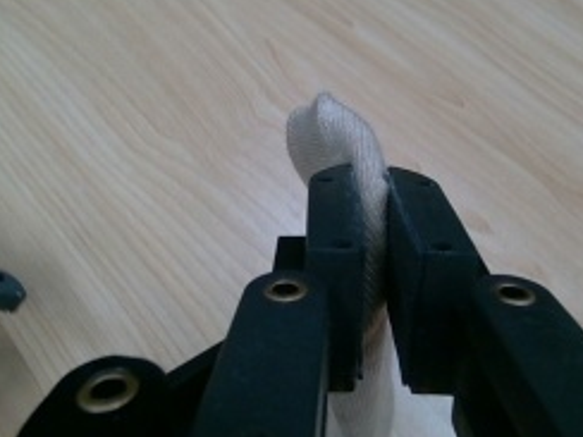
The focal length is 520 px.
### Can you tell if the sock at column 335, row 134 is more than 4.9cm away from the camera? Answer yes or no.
Yes.

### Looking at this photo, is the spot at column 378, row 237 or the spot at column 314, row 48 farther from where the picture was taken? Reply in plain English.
That's the spot at column 314, row 48.

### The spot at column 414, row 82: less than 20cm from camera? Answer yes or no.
No.

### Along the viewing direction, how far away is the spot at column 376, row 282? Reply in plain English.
Around 8.9cm.

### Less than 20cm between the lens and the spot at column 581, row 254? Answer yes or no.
No.

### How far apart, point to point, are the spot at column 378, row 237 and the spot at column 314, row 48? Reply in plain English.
About 27.6cm.

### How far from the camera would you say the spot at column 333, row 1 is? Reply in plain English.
About 36.5cm.

